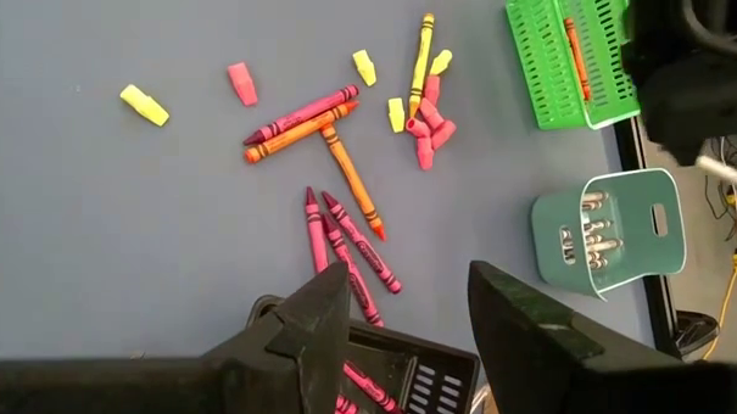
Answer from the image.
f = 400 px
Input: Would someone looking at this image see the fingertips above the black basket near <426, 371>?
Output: Yes.
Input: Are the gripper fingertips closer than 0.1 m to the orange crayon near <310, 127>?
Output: No.
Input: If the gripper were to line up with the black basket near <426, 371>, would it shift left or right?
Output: Right, I think.
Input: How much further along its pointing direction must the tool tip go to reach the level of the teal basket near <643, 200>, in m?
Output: It's 0.291 m.
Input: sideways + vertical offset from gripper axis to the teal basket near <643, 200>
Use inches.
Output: The sideways and vertical offset from the gripper's axis to the teal basket near <643, 200> is 10.5 in to the right and 2.7 in down.
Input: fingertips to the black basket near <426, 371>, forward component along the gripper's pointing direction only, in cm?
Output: 12.6 cm ahead.
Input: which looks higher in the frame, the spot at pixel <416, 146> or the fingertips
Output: In the frame, the spot at pixel <416, 146> appears higher than the fingertips.
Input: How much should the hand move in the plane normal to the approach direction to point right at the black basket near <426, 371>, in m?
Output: Move the gripper 0.027 m to the right and 0.143 m down.
